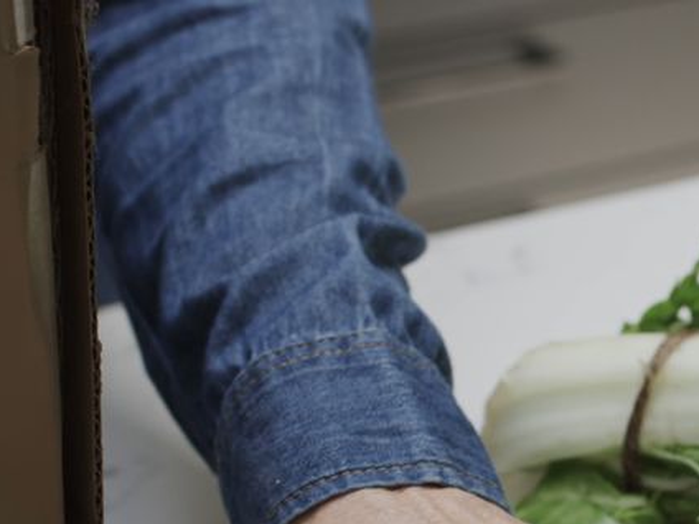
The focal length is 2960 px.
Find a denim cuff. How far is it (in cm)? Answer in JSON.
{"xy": [335, 437], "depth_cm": 88.1}
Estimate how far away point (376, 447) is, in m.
0.880
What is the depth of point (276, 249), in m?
0.943
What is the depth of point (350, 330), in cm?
91.7
